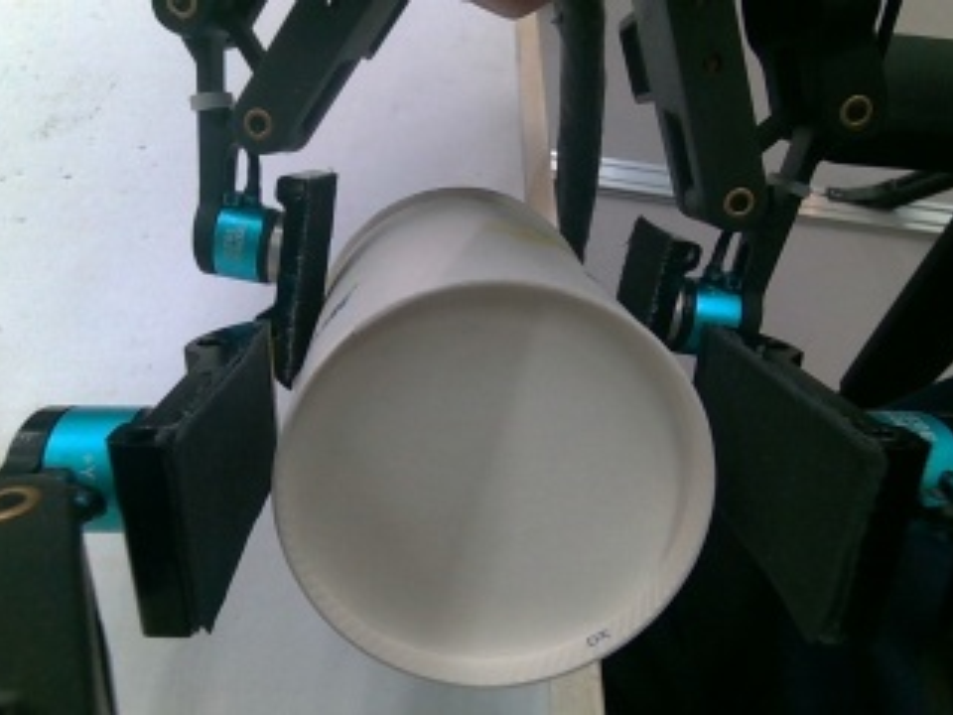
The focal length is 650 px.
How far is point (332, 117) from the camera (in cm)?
30.1
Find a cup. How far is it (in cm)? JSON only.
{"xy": [492, 478], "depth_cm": 7.9}
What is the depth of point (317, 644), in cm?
17.8
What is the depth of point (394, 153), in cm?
29.0
